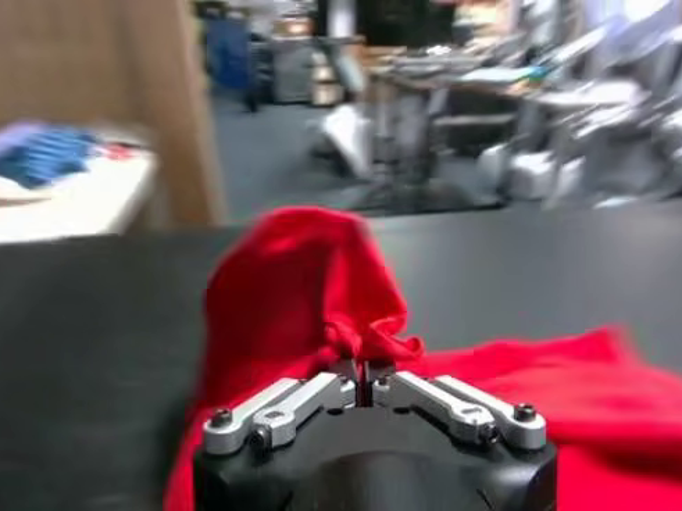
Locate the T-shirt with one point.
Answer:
[299,300]

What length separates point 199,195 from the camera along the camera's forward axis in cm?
108.1

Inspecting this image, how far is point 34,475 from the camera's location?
288mm

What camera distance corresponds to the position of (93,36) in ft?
3.720

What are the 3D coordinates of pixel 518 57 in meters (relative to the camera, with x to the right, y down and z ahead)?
(1.097, -1.218, 2.829)

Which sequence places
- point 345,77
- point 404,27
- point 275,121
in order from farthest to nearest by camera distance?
point 275,121, point 345,77, point 404,27

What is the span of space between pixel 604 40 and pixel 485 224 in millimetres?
1270

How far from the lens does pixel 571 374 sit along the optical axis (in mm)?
320

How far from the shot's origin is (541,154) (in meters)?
2.845

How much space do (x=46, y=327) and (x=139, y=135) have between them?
0.731 m

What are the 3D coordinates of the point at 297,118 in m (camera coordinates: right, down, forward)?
(-0.481, -1.524, 5.138)

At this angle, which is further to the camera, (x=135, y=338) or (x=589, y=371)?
(x=135, y=338)

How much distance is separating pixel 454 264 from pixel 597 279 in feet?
0.513

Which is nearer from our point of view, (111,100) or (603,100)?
(111,100)

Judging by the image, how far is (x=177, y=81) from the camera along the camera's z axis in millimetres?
978

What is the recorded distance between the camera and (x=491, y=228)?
0.627m

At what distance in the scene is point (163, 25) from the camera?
36.89 inches

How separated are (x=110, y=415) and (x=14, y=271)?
307mm
